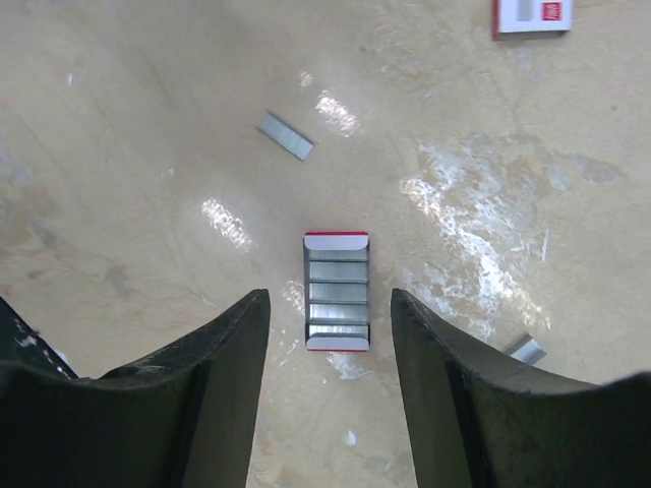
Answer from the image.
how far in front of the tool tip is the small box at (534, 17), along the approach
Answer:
It's 158 millimeters.
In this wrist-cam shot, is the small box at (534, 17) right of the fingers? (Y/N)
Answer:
Y.
